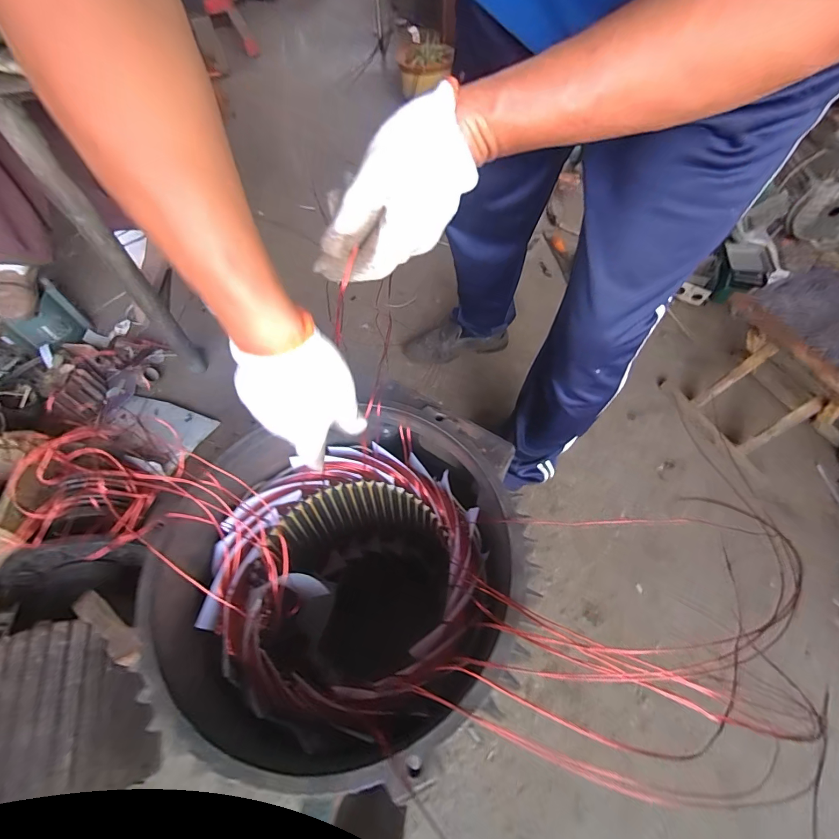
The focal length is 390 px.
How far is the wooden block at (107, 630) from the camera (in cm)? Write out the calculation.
Opposite edges: (80, 597), (136, 667)
Real size: about 9.0 cm
Apparent size = sqrt((136 - 80)^2 + (667 - 597)^2) = 90 px
Distance = focal length * real size / apparent size = 390 * 9.0 / 90 = 39.0 cm
